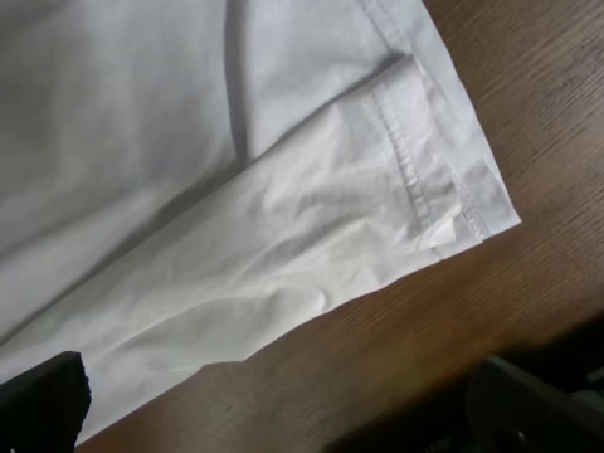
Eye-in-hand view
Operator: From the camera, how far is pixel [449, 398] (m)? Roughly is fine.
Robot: Roughly 0.25 metres.
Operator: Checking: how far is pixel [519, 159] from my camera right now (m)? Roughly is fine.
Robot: Roughly 0.19 metres.
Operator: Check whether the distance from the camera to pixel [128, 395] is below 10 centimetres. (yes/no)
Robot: No.
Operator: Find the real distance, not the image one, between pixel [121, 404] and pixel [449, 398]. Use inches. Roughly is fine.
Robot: Roughly 9 inches.
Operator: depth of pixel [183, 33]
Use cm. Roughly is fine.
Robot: Roughly 18 centimetres.
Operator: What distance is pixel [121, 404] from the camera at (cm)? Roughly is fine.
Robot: Roughly 29 centimetres.
